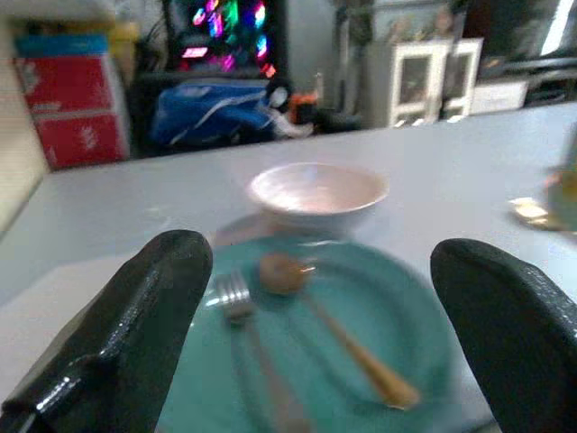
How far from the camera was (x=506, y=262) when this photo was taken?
3.05 inches

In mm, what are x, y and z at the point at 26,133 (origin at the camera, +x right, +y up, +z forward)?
(-459, 143, 625)

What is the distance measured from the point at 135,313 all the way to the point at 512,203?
1.797 feet

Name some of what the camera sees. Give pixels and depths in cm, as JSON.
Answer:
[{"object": "teal plate", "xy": [406, 335], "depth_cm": 26.3}, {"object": "wooden spoon", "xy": [381, 375], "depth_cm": 23.2}, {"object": "fork", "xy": [239, 309], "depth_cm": 29.4}, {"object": "white bowl", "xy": [317, 189], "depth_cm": 46.5}]

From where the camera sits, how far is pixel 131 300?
64 mm

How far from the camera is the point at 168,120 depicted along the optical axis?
2.720 ft

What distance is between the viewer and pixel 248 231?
44.0 centimetres

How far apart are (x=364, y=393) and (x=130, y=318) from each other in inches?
8.06

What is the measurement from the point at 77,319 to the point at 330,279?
0.929 feet

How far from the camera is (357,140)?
0.851 meters

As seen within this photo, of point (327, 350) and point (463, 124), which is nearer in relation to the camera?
point (327, 350)

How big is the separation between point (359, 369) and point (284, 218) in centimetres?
16.7

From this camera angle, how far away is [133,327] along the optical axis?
61mm

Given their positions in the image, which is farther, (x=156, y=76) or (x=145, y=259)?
(x=156, y=76)

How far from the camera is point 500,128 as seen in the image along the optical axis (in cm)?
89.3

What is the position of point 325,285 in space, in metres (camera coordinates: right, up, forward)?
(0.028, -0.061, 0.327)

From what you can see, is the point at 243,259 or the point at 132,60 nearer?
the point at 243,259

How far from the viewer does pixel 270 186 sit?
444mm
